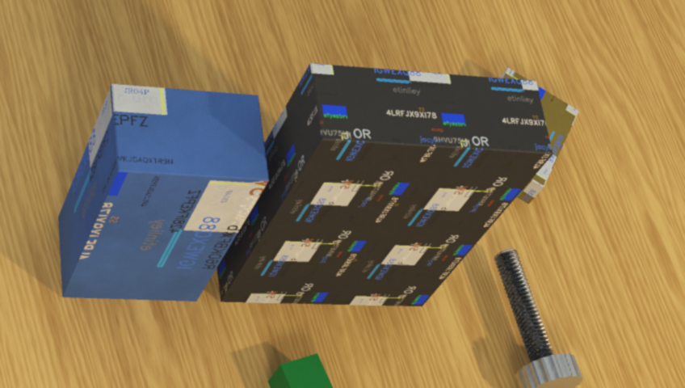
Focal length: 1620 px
[request] how far is it the bolt seen at [534, 331] to the surface at [136, 259]
[inches] Tell me briefly.
[reply] approx 12.6 inches
[request] Camera-to-bolt seen at [534, 331] range, in inches? Tell me briefly.
[reply] About 49.0 inches.
[request] Give the depth of the box seen at [160, 192] relative to the camera. [inches] Answer in a sentence.
[reply] Its depth is about 41.1 inches.
[request] How far is the box seen at [160, 192] away from the surface at [224, 225], in inches? Tell me briefly.
[reply] Around 2.6 inches, point to point.
